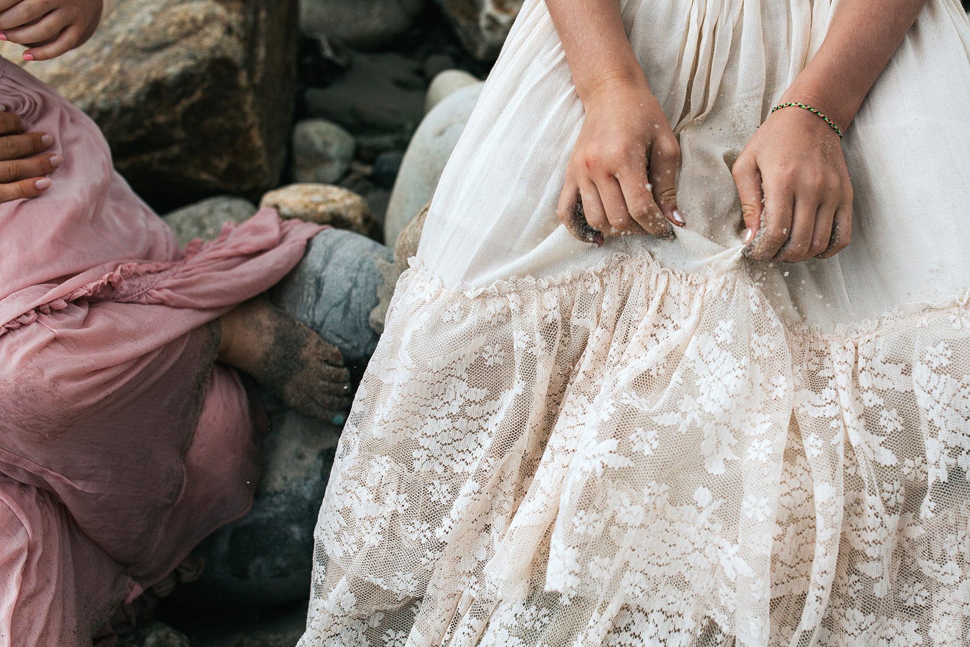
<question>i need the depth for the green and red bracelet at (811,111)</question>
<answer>69.6 centimetres</answer>
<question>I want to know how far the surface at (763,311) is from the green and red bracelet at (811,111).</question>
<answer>15.6 centimetres</answer>
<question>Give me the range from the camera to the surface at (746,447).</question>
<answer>66.1 centimetres</answer>
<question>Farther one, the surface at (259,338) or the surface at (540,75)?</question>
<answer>the surface at (259,338)</answer>
